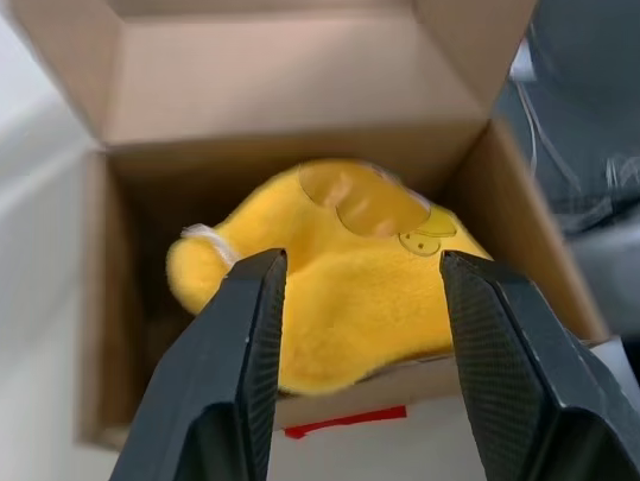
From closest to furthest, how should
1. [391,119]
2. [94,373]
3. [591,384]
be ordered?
[591,384]
[94,373]
[391,119]

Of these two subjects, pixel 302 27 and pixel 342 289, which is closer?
pixel 342 289

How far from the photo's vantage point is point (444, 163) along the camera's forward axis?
21.1 cm

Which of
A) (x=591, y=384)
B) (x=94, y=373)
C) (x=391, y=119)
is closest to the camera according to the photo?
(x=591, y=384)

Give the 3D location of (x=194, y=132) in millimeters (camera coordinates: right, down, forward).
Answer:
(-46, -40, 173)

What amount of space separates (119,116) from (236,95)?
0.147 feet

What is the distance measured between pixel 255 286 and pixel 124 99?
0.14m

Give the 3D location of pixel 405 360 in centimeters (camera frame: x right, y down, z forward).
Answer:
(2.5, 3.5, 13.5)

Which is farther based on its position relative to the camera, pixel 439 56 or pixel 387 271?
pixel 439 56

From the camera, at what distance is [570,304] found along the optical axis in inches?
5.93

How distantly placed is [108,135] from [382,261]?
107mm

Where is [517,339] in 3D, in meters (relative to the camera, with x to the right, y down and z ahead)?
(0.028, 0.014, 0.065)

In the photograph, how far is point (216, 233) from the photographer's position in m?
0.17

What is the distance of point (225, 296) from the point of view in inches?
2.91

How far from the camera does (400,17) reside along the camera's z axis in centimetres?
22.3

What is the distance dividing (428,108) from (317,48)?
2.31 inches

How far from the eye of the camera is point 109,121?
17.3 cm

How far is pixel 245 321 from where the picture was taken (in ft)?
0.23

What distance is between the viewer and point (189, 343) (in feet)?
0.22

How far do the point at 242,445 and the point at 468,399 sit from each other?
0.138ft

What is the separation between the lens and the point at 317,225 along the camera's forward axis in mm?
162

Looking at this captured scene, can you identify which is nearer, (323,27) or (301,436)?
(301,436)

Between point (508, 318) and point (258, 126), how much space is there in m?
0.13
